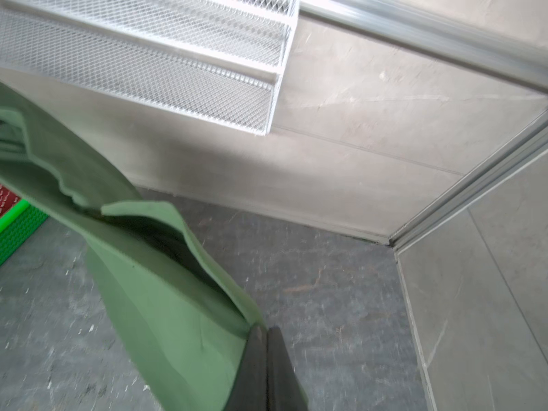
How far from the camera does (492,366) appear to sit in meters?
0.409

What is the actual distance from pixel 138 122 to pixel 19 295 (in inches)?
13.57

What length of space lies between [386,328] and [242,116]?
1.626ft

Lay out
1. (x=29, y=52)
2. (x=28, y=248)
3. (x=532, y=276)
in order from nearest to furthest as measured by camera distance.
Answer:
(x=29, y=52) → (x=532, y=276) → (x=28, y=248)

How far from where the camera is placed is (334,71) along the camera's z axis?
13.73 inches

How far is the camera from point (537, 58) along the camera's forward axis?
301 millimetres

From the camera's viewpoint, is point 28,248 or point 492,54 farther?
point 28,248

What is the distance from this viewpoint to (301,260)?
541 mm

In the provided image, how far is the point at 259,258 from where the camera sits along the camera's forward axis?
1.700 feet

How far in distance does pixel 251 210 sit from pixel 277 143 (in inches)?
7.65

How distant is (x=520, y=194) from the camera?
41.5 cm

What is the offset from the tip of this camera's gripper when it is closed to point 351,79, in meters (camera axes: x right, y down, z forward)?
(0.120, -0.230, 0.260)

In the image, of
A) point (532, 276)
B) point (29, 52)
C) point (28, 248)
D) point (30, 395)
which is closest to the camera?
point (29, 52)

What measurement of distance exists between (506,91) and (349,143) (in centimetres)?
22.5

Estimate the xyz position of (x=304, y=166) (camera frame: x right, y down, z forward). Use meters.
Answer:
(0.063, -0.078, 0.495)

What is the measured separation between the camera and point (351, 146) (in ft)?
1.466

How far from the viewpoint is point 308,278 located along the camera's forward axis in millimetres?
519

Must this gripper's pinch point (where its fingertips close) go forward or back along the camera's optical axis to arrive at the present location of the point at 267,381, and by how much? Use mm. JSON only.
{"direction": "back", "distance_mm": 27}

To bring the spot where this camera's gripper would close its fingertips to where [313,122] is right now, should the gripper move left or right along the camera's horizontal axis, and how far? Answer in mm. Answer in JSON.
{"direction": "right", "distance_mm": 73}

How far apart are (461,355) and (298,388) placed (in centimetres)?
58.0

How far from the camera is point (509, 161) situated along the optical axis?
42.3 centimetres

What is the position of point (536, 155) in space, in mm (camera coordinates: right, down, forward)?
(439, -78, 400)

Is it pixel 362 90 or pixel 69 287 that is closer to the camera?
pixel 362 90

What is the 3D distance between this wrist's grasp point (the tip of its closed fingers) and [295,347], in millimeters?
397

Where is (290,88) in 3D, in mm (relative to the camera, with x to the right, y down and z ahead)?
(25, -176, 373)

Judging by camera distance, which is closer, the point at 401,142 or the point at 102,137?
the point at 401,142

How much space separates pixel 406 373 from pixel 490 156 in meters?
0.421
